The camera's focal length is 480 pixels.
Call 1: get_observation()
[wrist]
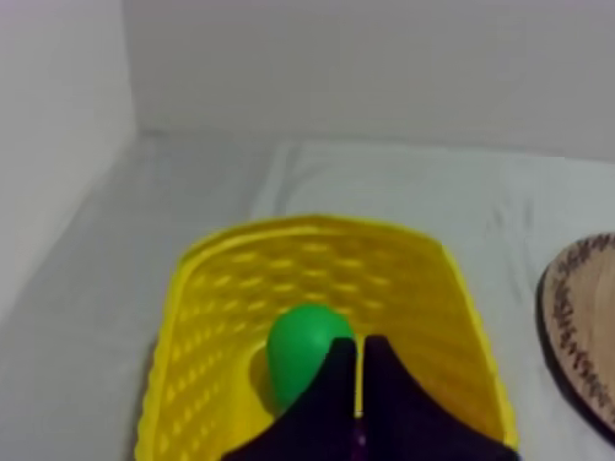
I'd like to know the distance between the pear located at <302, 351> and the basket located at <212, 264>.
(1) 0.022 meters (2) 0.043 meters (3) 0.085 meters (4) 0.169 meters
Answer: 3
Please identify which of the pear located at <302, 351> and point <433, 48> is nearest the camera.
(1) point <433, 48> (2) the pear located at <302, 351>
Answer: 2
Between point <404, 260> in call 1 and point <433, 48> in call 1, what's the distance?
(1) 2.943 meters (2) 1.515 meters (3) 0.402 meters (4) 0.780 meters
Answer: 3
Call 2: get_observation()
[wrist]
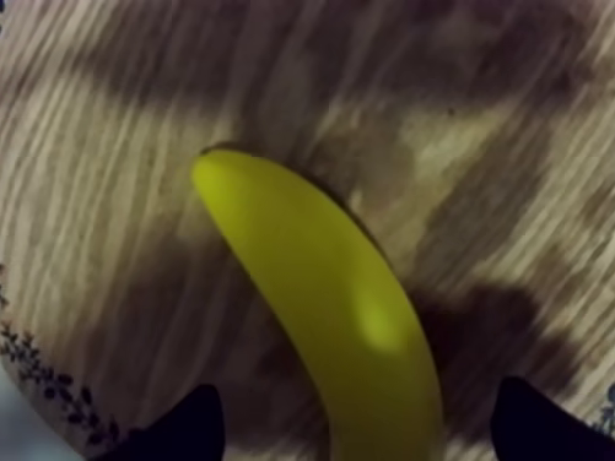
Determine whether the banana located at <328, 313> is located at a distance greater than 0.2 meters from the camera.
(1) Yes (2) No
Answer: 2
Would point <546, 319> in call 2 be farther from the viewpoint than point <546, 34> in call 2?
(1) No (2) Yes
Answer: 2
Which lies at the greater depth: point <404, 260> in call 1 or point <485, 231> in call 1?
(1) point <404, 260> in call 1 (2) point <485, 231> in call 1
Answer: 2
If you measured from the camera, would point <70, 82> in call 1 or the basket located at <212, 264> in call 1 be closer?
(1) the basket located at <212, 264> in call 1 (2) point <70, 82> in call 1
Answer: 1
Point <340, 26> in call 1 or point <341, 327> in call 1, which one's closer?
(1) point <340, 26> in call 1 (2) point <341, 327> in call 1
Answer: 2
